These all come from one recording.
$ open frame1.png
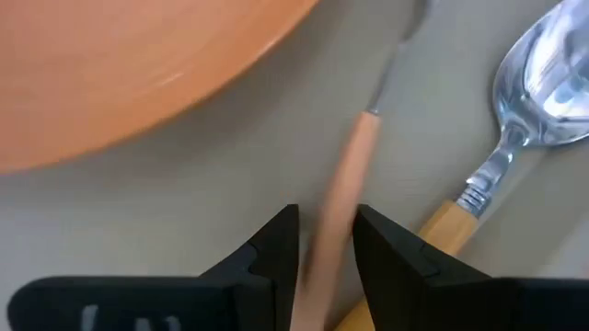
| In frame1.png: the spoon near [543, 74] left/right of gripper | right |
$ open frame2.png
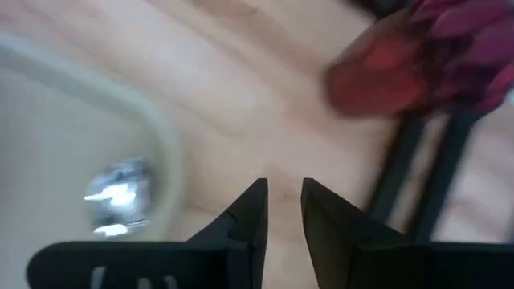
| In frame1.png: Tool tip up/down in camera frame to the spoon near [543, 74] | up |
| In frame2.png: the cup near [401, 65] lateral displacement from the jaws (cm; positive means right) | 8.1 |
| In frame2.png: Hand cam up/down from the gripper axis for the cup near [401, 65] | up |
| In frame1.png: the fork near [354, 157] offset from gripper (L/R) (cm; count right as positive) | 1.0 |
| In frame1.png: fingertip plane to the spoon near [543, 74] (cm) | 1.6 |
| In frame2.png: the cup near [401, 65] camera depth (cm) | 16.5 |
